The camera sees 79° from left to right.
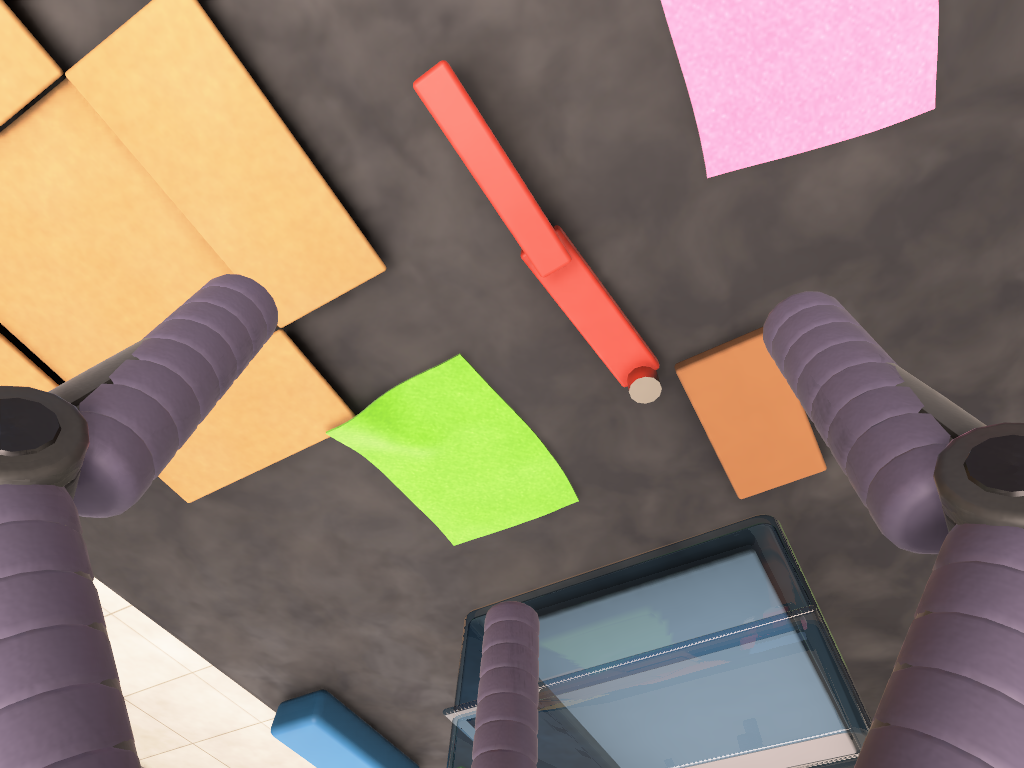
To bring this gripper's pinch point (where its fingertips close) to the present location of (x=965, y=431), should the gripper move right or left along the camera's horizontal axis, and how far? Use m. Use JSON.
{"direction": "right", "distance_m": 0.052}

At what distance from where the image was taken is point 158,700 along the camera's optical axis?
191.9 cm

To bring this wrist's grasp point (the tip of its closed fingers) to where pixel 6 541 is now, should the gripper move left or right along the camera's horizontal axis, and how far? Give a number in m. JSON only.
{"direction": "left", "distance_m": 0.049}

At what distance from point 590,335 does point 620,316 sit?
0.017m

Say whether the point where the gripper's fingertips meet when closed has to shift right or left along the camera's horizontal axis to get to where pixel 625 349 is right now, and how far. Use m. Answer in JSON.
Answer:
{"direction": "right", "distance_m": 0.055}

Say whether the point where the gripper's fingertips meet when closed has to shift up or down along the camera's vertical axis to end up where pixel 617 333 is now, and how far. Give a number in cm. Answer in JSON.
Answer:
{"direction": "up", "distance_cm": 3.6}

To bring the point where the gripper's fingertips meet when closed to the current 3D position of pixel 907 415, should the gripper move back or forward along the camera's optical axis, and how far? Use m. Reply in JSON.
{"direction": "back", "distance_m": 0.053}

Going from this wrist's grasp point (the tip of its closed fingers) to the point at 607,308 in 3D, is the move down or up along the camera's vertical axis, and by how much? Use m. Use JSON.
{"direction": "up", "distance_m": 0.047}

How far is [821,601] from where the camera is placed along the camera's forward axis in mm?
416

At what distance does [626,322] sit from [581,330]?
22mm

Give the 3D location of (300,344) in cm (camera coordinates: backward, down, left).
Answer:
(-32.4, -2.0, 11.0)

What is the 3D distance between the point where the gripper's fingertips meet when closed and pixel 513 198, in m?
0.154

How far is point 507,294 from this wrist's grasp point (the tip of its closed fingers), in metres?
0.182

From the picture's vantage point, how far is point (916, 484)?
6.9cm

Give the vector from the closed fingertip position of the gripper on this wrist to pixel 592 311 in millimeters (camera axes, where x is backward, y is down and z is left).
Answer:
(-168, -46, -38)

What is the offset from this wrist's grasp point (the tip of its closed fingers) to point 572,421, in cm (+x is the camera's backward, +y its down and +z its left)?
(-21.4, 1.0, -3.2)

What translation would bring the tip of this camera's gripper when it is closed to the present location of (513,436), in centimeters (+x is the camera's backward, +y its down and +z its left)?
(-21.9, 1.8, 0.0)

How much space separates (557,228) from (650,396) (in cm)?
9.5

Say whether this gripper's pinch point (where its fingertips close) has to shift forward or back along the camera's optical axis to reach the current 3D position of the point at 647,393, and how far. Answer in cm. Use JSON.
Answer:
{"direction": "forward", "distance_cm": 18.0}

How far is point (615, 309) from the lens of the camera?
11.68 inches
